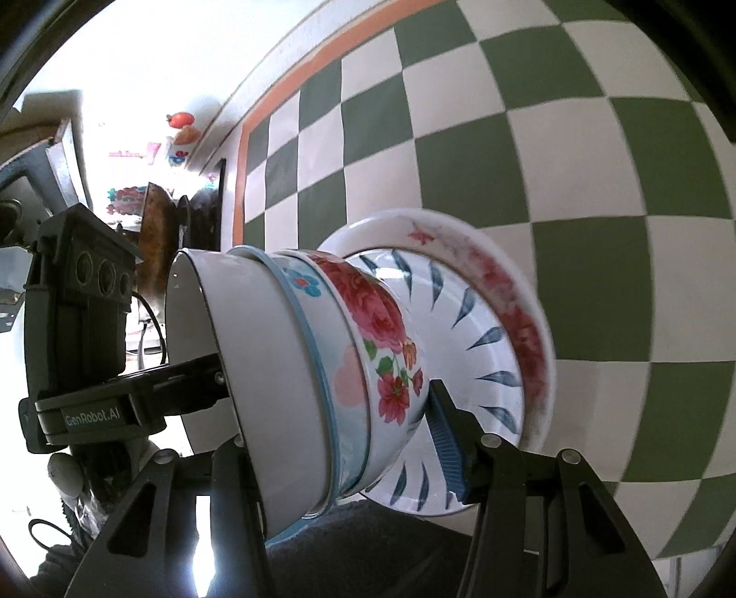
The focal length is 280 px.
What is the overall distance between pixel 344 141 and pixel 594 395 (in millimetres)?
269

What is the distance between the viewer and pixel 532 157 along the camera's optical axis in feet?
0.410

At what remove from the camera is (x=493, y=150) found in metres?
0.140

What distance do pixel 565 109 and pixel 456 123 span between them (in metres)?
0.076

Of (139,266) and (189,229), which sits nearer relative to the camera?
(139,266)

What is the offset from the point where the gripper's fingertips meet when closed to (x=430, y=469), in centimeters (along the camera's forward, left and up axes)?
(3.3, -4.0, -6.5)

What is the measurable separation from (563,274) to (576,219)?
0.032 meters

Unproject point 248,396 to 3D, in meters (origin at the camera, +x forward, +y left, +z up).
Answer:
(0.060, 0.028, -0.019)

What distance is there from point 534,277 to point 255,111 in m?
0.461

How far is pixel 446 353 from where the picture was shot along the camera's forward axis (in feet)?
0.494

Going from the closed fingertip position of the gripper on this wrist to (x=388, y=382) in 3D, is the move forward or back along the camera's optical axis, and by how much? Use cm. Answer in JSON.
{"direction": "back", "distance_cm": 4.2}

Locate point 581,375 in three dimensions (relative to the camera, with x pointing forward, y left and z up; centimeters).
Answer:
(11.9, -11.5, -3.4)

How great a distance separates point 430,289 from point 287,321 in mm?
89

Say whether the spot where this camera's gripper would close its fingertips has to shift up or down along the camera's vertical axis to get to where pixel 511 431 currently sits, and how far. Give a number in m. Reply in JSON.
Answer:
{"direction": "down", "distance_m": 0.020}

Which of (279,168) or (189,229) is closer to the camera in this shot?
(279,168)

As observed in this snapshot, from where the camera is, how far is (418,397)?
10.1cm

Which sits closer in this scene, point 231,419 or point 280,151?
point 231,419

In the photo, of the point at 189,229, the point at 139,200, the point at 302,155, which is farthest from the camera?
the point at 139,200

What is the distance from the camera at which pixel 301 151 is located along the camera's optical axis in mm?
266

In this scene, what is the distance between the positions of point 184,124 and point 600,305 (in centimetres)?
64.1

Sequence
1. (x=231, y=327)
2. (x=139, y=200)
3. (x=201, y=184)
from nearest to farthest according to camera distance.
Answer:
(x=231, y=327), (x=201, y=184), (x=139, y=200)

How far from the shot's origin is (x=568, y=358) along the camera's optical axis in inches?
4.92

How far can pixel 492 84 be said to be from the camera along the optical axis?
0.425 feet

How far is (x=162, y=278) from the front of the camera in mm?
401

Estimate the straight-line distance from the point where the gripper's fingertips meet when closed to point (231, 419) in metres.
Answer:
0.076

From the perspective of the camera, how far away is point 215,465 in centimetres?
6.3

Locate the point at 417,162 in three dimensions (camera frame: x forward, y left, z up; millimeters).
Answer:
(178, -35, 105)
